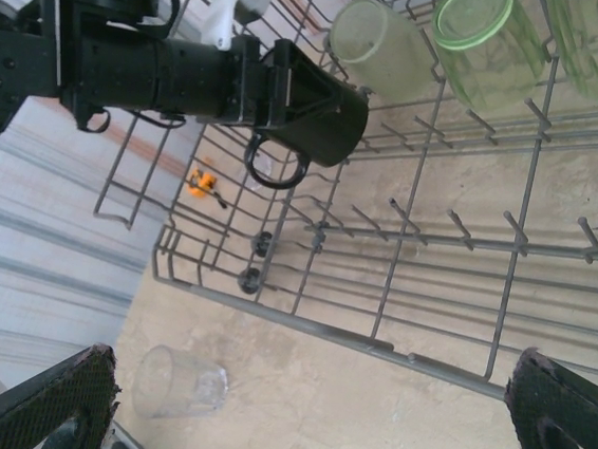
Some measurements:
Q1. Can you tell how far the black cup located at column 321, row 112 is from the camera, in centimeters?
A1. 35.9 cm

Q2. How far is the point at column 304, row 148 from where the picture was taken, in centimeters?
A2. 38.7 cm

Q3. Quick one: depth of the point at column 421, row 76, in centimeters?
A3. 43.0 cm

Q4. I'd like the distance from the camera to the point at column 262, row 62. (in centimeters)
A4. 32.7 cm

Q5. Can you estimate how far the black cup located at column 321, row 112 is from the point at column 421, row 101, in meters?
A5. 0.170 m

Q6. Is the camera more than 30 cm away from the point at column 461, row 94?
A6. Yes

